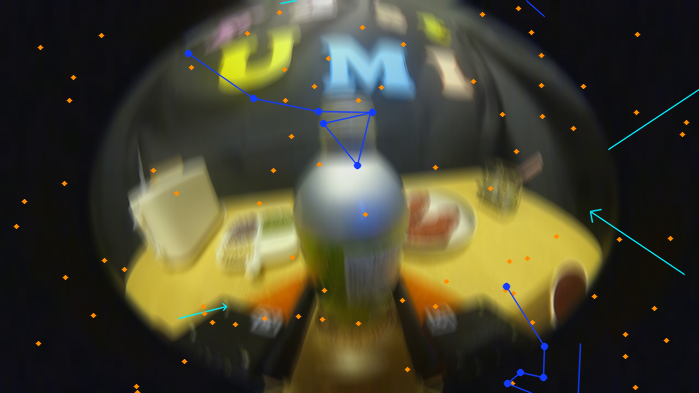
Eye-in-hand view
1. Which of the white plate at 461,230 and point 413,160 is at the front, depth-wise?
The white plate at 461,230
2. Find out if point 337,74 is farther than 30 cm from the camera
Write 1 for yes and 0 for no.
1
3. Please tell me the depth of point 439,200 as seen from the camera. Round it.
35 cm
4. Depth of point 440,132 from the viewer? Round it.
58 cm
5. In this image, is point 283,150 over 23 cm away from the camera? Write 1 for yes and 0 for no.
1
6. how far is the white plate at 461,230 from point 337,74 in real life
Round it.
60 cm
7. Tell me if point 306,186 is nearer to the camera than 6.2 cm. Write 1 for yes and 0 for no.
0
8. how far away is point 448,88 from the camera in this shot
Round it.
51 cm
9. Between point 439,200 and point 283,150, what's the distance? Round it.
44 cm
